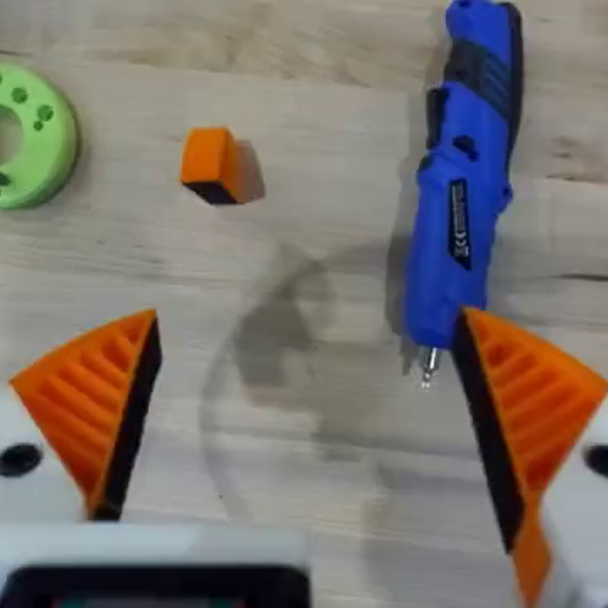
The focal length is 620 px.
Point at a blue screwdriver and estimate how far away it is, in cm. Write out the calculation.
Position in the image: (460, 169)
Edges: (417, 184), (511, 196)
Size in the image = √((511 − 417)² + (196 − 184)²) = 95 px
Real size ≈ 5.5 cm
Distance from the camera = focal length × real size ÷ size in the image = 620 × 5.5 ÷ 95 = 35.9 cm
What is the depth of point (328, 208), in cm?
39.2
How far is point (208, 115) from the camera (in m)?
0.39
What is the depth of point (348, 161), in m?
0.39
